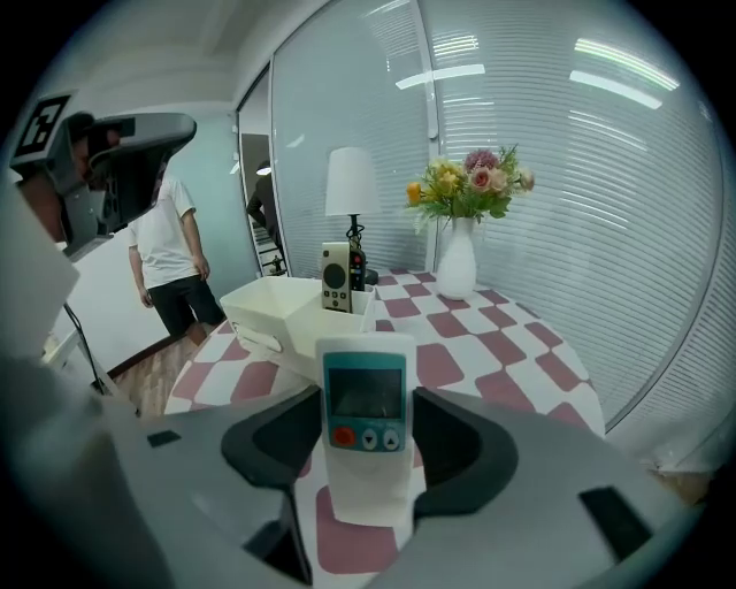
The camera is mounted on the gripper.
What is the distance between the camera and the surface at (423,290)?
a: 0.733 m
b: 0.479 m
b
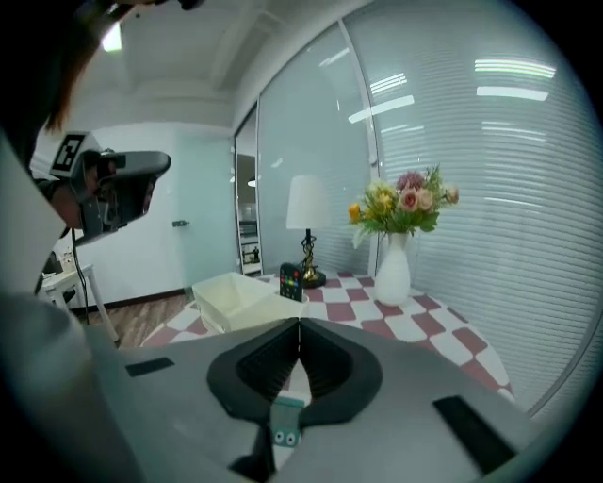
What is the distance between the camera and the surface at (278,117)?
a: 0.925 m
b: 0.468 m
a
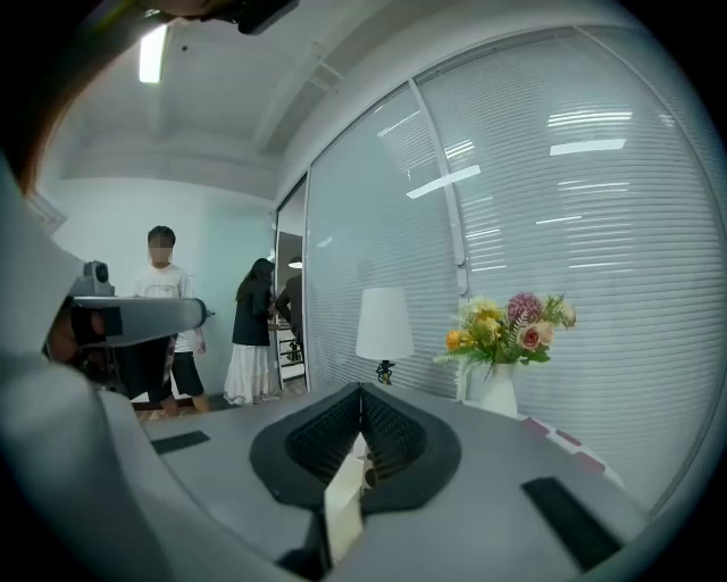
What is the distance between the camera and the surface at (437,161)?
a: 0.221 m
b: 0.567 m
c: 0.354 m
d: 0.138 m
b
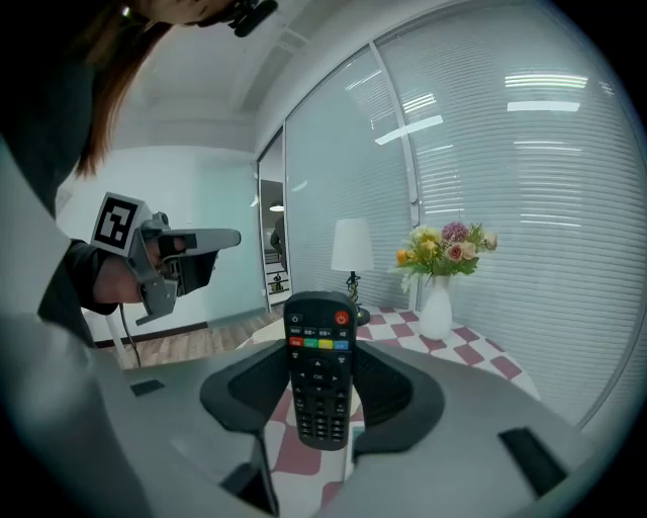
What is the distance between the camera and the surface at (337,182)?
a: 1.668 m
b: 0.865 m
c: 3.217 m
b
